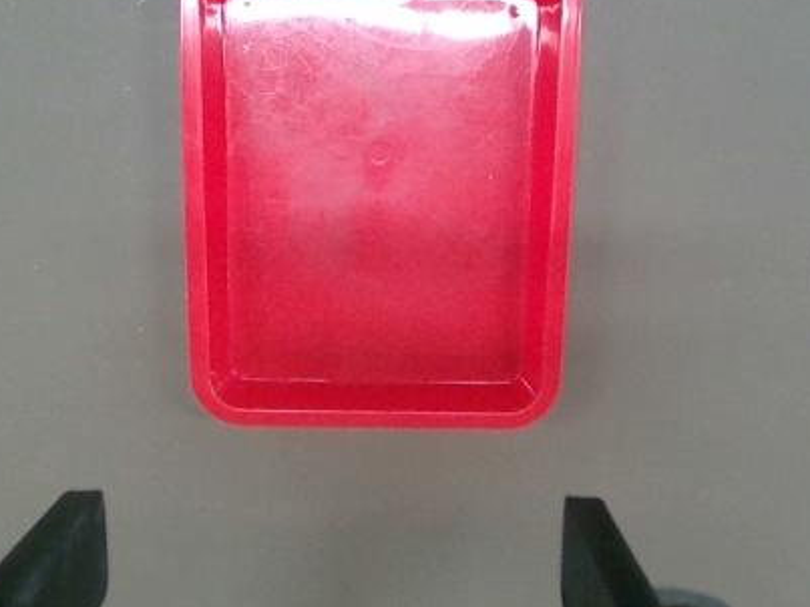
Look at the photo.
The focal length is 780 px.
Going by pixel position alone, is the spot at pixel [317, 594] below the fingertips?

Yes.

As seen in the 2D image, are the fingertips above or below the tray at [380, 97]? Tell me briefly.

In the 2D image, the fingertips are below the tray at [380, 97].

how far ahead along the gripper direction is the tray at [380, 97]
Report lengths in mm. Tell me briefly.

Close to 395 mm.

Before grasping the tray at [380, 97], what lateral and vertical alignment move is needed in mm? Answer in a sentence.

Correction is 6 mm right and 107 mm up.

